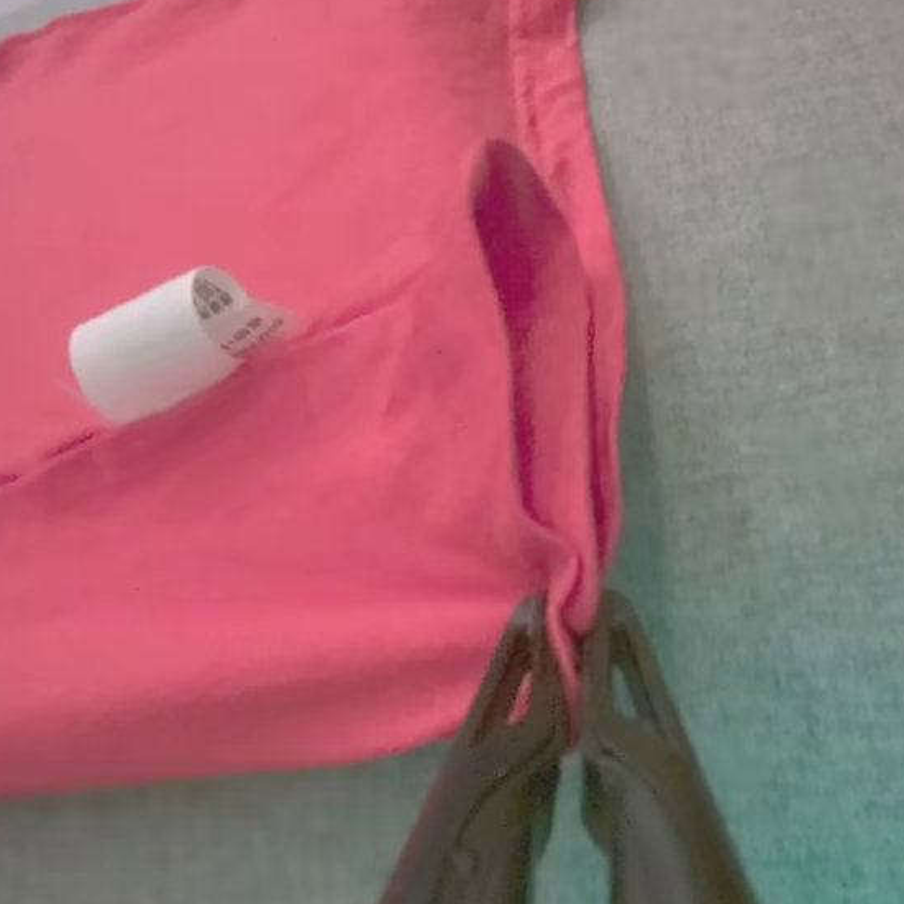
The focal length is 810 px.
| grip width for the small white tag at pixel (155, 350) | 0.7 inches |
| length of the small white tag at pixel (155, 350) | 1.4 inches |
